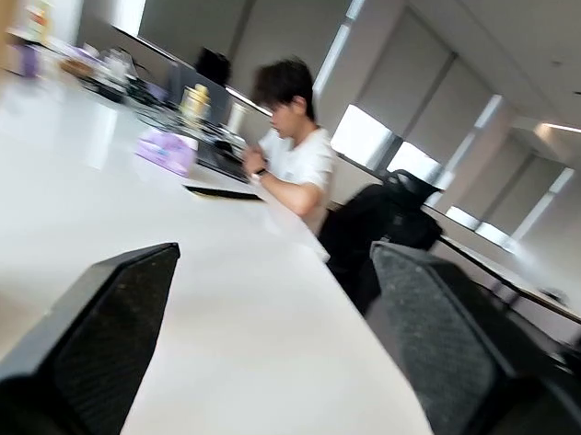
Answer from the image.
depth of the point at 197,224
Measure in centimeters. Round it. Just the number. Answer: 50
Are the camera and the point at 20,63 separated by more than 28 cm? Answer: Yes
Please verify whether the lens is less than 130 cm from the point at 296,130. Answer: Yes
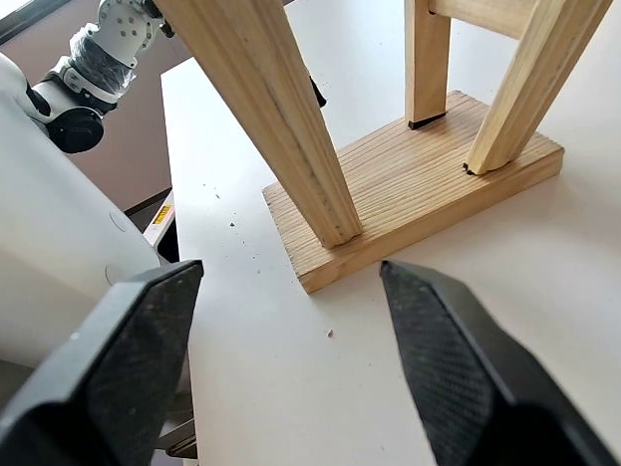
depth of the point at 120,241
Measure in centimeters. Round it. Just the number. Answer: 24
Are the camera and the point at 217,169 separated by more than 20 cm? Answer: Yes
Please verify whether the lens is less than 60 cm from the point at 87,40. Answer: Yes
